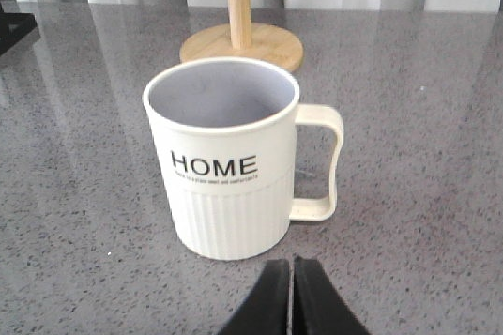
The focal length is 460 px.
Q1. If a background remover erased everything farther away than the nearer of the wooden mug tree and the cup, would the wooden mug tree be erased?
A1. yes

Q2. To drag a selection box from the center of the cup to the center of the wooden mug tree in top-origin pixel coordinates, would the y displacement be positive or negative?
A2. negative

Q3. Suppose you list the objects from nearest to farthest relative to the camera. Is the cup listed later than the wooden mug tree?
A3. no

